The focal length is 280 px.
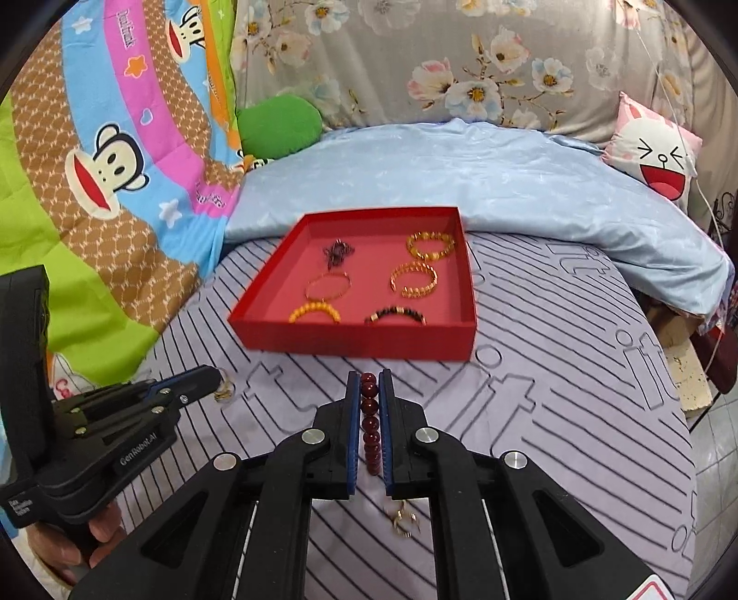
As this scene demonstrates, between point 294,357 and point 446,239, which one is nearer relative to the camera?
point 294,357

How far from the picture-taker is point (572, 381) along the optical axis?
0.692ft

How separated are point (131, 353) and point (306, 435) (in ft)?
1.346

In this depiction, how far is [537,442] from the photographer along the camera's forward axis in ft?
0.598

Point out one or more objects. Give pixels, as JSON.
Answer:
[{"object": "bracelet", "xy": [370, 425]}]

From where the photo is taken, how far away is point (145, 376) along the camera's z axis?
0.943ft

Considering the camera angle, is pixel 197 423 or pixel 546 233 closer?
pixel 197 423

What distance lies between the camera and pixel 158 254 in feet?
1.349

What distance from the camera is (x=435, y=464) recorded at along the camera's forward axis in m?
0.069

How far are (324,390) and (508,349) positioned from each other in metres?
0.180

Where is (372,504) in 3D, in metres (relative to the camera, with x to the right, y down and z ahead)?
(0.001, 0.141, 0.174)

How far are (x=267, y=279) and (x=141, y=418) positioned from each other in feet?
0.876

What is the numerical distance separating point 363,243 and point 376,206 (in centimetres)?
7.4

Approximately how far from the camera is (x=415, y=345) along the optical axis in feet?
0.798

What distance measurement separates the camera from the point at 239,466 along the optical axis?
63 mm

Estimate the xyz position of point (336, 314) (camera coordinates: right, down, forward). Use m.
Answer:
(-0.037, 0.004, 0.315)

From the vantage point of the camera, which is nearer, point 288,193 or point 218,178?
point 288,193

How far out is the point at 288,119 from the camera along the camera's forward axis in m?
0.863
